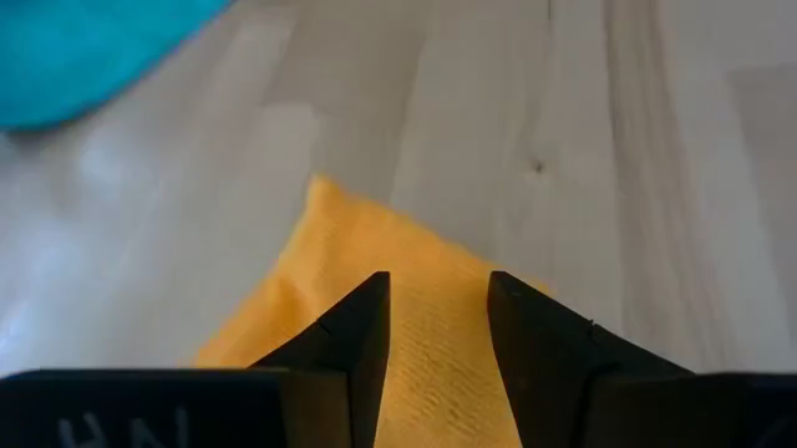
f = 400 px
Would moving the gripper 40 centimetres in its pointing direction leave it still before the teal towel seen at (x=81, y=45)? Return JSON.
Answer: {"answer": false}
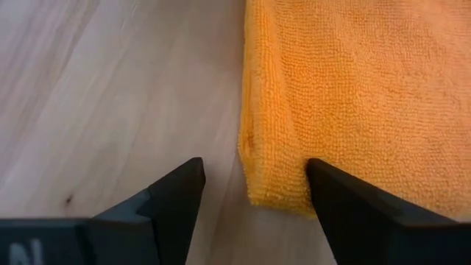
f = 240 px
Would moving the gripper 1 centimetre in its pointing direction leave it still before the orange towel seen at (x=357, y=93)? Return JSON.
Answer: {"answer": true}
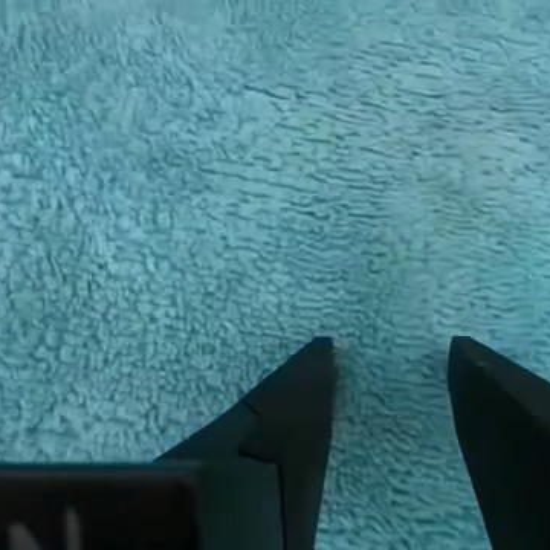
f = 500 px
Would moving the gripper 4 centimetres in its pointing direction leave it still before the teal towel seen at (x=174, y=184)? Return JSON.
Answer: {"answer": false}
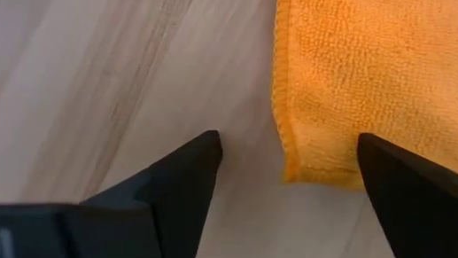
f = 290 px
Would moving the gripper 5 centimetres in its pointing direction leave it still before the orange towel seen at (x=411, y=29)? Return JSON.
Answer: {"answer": false}
